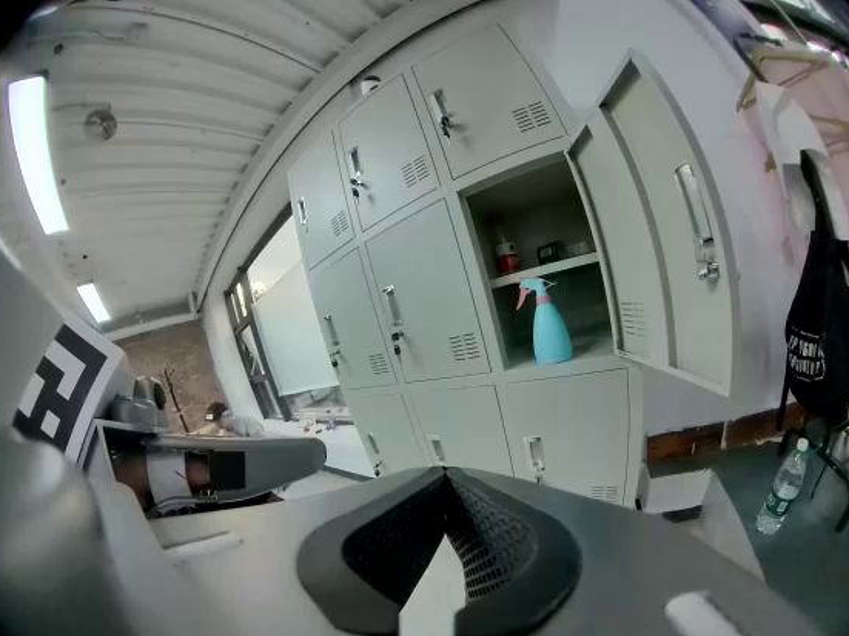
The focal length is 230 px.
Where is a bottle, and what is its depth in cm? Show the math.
Position in the image: (547, 322)
Edges: (537, 278), (555, 364)
Size in the image = √((555 - 537)² + (364 - 278)²) = 88 px
Physical size ≈ 18.9 cm
Distance = focal length × physical size / size in the image = 230 × 18.9 / 88 = 49.4 cm
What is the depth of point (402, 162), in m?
0.489
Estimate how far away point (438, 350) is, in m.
0.581
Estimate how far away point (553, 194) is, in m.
0.603
